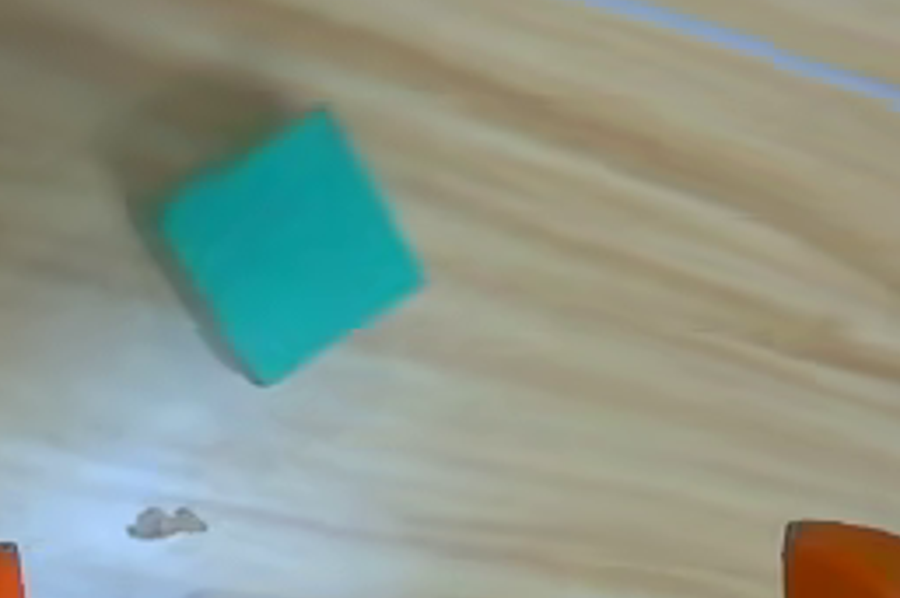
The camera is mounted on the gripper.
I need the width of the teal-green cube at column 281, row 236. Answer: 4.1 cm
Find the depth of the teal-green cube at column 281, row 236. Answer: 26.4 cm
